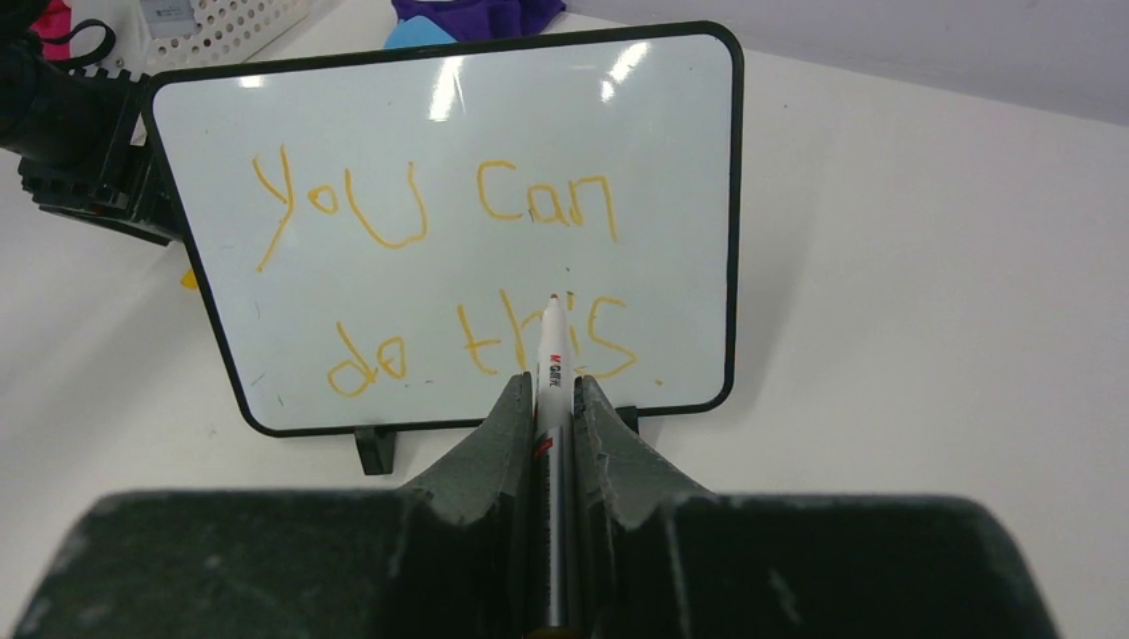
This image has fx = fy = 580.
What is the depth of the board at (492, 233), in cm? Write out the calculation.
Physical size ≈ 29.7 cm
Endpoints: (191, 261), (738, 212)
Apparent size = √((738 - 191)² + (261 - 212)²) = 549 px
Distance from the camera = focal length × physical size / apparent size = 580 × 29.7 / 549 = 31.4 cm
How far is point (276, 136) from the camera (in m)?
0.290
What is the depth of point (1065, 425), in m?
0.363
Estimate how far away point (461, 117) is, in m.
0.285
